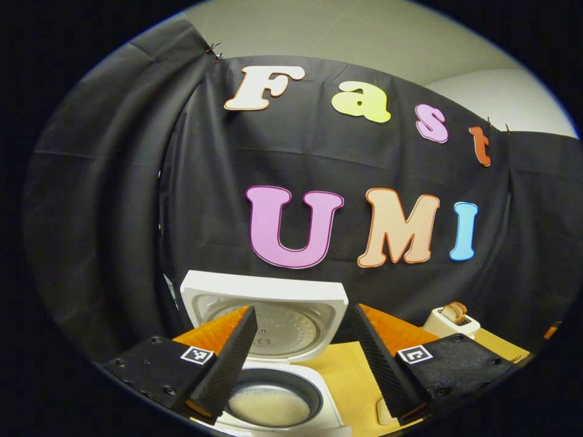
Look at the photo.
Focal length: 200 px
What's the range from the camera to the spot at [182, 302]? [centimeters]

55.6 cm

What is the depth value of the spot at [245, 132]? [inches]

23.5 in

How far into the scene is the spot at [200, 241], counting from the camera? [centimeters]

56.2 cm

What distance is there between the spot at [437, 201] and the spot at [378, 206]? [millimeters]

260 mm

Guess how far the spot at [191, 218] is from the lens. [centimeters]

54.9 cm

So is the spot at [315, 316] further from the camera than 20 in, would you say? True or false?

False

